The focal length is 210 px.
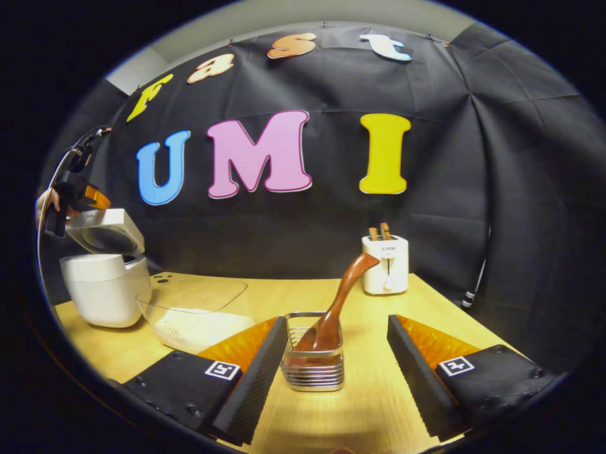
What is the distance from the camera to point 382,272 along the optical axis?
0.495 metres

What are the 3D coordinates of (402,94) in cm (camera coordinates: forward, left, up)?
(50.1, -32.4, 54.0)

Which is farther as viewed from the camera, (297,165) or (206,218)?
(206,218)

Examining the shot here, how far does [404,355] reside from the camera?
0.084 meters

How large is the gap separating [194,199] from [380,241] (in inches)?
25.53

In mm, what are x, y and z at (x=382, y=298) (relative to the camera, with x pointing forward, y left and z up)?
(490, -213, -223)

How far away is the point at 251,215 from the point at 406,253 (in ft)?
1.667

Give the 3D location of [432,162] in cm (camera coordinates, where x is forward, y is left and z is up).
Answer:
(54.3, -42.2, 25.0)

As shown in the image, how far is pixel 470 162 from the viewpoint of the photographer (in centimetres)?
47.8

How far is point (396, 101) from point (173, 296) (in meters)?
1.071

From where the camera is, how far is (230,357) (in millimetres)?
85

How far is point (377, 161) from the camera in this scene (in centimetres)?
57.6

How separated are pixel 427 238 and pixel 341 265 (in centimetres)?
32.5

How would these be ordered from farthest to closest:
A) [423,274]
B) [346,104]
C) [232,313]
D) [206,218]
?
[206,218] > [423,274] > [346,104] > [232,313]

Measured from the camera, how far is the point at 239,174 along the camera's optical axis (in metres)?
0.635

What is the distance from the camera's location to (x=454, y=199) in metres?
0.530

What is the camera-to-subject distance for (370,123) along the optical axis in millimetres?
543

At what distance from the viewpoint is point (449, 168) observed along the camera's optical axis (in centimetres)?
51.9

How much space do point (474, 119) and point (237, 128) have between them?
0.848 m

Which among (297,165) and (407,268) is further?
(297,165)

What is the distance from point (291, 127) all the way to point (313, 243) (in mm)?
448

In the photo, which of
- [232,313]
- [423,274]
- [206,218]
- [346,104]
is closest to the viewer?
[232,313]
